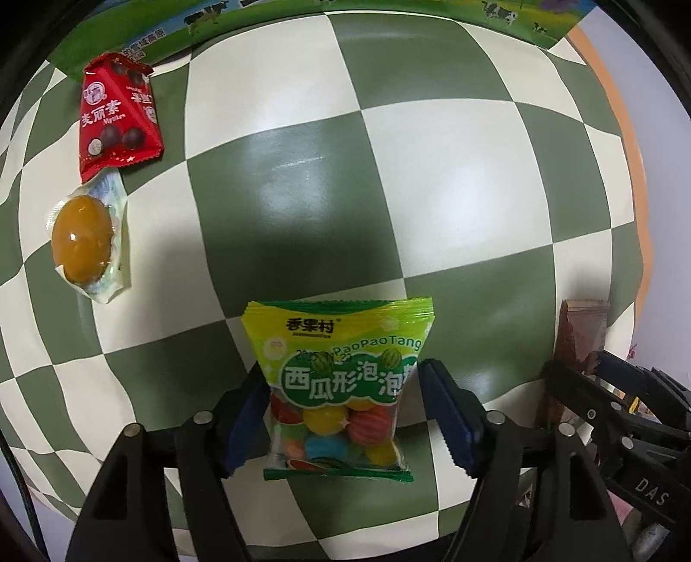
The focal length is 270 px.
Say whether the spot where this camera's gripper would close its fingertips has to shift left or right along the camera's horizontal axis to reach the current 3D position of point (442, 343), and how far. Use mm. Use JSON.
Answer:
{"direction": "right", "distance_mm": 39}

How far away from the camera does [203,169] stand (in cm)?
8.9

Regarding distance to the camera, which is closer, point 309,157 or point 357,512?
point 309,157

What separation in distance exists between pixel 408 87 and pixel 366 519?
0.228 m

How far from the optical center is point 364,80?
0.284 feet

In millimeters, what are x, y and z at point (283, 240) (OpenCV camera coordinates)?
(-24, -20, 96)

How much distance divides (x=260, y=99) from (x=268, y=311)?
0.091 meters

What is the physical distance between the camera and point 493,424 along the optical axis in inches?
2.59

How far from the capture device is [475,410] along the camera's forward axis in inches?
2.89

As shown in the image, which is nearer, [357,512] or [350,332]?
[350,332]

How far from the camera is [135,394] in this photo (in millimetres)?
97

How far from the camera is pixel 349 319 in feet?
0.312

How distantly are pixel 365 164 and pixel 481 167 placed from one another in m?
0.050

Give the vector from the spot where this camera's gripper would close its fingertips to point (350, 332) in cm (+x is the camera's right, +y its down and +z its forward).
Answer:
(0.1, -2.0, -3.5)

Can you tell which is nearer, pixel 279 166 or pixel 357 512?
pixel 279 166

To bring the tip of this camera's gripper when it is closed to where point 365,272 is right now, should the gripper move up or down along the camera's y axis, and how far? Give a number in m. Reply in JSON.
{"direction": "up", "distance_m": 0.043}

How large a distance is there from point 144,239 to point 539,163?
7.43 inches

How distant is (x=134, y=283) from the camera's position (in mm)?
92

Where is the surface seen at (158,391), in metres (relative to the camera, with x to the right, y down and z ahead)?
(-0.093, 0.048, 0.099)

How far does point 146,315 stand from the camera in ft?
0.311

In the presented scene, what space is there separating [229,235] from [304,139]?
4.8 cm

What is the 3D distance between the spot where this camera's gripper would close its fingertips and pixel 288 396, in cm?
4.4

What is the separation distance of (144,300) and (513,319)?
167mm

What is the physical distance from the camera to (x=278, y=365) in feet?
0.306

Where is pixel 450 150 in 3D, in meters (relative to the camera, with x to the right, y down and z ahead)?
(0.042, -0.059, 0.092)
